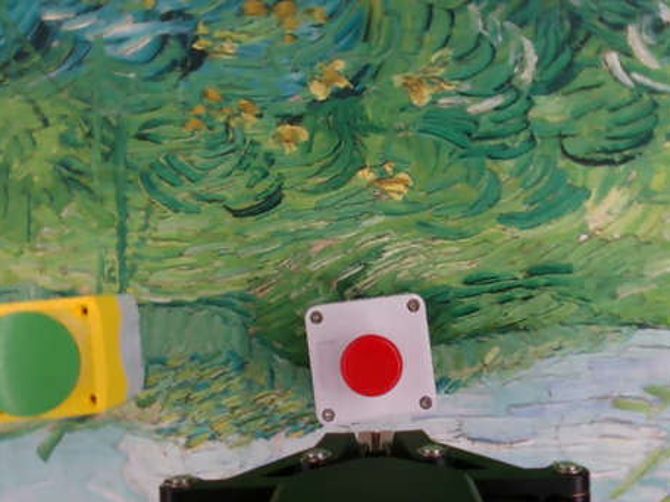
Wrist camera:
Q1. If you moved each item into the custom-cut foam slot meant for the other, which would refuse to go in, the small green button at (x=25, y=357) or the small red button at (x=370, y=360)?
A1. the small green button

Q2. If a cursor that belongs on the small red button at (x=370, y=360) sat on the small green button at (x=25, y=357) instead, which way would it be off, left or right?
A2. left

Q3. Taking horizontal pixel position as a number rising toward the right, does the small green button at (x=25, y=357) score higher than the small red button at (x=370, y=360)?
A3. no

